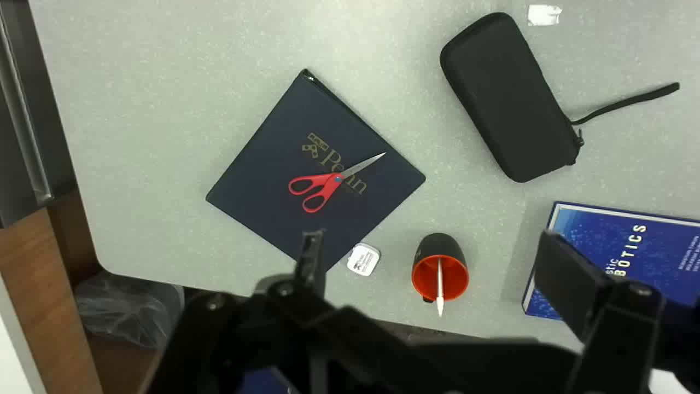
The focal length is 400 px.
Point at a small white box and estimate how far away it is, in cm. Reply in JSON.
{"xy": [363, 259], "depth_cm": 73.8}
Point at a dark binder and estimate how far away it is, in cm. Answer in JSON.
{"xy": [310, 137], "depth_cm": 64.4}
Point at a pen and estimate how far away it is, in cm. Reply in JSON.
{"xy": [439, 288], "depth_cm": 65.3}
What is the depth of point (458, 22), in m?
0.55
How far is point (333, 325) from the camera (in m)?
0.09
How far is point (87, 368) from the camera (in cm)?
121.8
